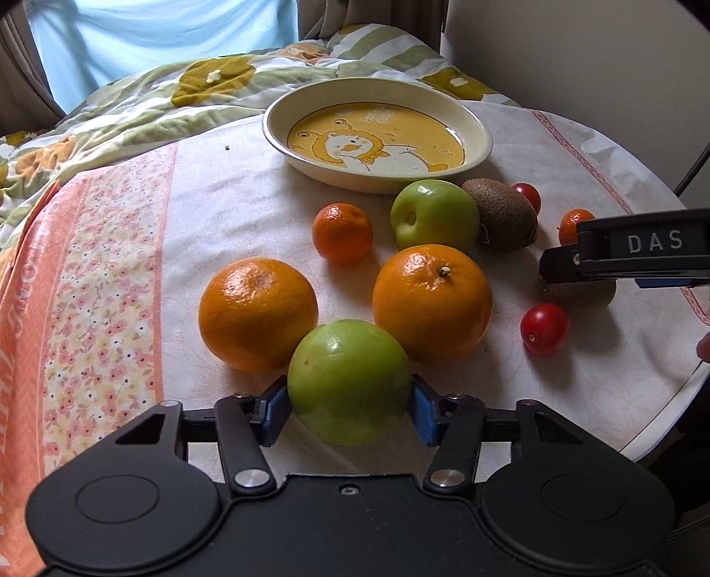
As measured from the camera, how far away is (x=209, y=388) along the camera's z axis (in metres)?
0.162

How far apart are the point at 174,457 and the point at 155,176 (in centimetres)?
29.3

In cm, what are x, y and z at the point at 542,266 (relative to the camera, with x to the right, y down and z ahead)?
(10.2, -2.2, 15.5)

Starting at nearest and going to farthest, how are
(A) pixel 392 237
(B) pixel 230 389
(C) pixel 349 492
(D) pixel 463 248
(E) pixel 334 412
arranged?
1. (C) pixel 349 492
2. (E) pixel 334 412
3. (B) pixel 230 389
4. (D) pixel 463 248
5. (A) pixel 392 237

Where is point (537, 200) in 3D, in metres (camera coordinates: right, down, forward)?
(0.145, -0.084, 0.218)

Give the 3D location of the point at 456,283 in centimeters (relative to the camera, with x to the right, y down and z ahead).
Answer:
(4.7, -1.1, 14.3)

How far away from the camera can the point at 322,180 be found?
0.226 meters

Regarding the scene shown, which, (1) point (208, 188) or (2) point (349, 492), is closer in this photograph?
(2) point (349, 492)

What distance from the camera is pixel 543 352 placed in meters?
0.165

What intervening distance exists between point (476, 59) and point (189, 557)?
1.448 m

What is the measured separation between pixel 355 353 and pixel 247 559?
0.081 meters

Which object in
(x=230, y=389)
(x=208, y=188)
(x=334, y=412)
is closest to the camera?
(x=334, y=412)

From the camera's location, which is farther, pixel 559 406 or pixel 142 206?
pixel 142 206

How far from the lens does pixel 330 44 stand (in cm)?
93.3

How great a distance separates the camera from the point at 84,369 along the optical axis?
0.160 meters

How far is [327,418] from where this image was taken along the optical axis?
0.375 ft

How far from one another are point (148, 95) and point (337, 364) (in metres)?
1.068

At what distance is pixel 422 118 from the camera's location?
0.299m

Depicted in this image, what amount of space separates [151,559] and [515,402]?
178 millimetres

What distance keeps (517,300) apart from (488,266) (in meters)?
0.031

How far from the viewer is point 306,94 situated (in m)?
0.286

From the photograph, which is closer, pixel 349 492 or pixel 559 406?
pixel 349 492

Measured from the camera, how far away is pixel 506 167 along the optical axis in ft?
0.907
